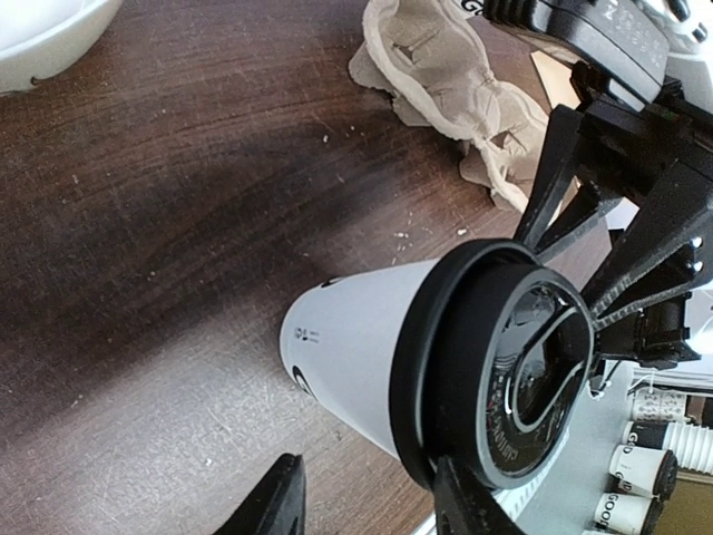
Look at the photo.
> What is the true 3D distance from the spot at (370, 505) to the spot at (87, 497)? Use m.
0.17
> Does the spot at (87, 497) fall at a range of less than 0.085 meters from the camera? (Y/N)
N.
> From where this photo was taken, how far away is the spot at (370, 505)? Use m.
0.21
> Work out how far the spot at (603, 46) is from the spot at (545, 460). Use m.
0.12
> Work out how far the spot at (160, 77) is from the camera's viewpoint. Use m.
0.14
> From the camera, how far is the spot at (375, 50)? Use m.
0.17
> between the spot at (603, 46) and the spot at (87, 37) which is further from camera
spot at (87, 37)
